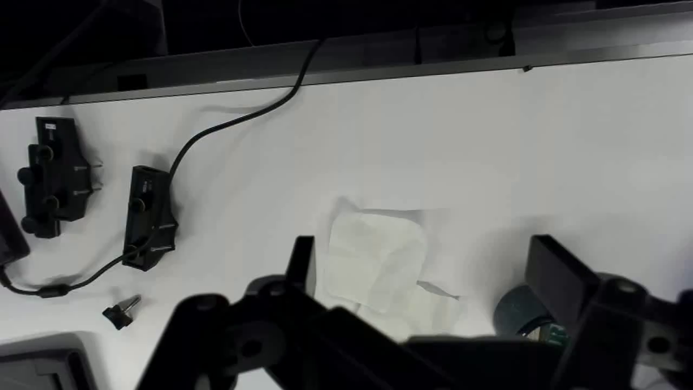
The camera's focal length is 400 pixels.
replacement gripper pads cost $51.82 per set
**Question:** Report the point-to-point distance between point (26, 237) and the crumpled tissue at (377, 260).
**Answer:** around 49.9cm

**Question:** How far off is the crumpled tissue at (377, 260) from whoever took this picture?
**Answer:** around 49.3cm

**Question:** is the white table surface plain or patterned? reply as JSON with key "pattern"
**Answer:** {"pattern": "plain"}

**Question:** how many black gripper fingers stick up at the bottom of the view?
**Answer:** There are two gripper fingers.

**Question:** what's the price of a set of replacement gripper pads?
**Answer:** A set costs $51.82.

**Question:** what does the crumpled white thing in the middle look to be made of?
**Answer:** It looks like thin paper, such as tissue.

